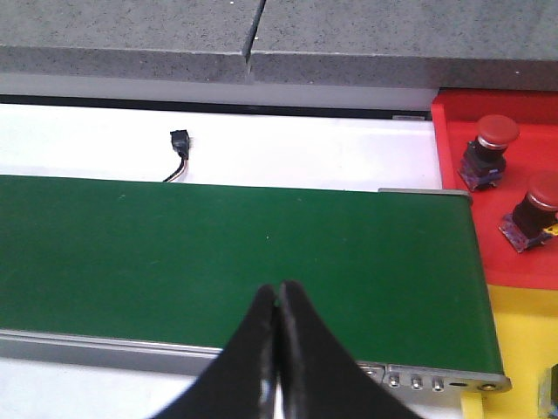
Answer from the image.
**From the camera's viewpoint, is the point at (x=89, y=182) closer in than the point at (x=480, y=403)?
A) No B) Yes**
A

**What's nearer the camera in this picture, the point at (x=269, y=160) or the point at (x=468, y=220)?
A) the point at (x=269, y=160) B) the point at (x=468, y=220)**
B

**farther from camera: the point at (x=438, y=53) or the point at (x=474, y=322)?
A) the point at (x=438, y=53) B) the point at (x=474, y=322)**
A

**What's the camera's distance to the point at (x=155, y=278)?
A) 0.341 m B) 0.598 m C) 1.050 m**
A

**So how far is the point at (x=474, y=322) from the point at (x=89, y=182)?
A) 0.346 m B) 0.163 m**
A

